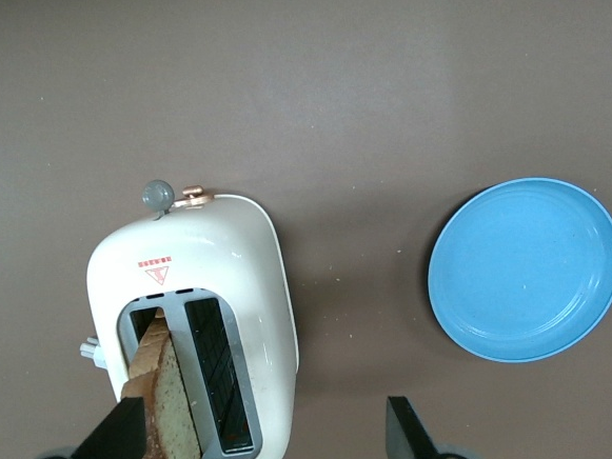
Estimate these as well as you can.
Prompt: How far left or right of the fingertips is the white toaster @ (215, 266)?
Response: 4.4 cm to the left

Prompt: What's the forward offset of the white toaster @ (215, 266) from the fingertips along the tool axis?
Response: 12.2 cm

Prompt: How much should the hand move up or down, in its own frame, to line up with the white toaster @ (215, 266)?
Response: 4.1 cm up

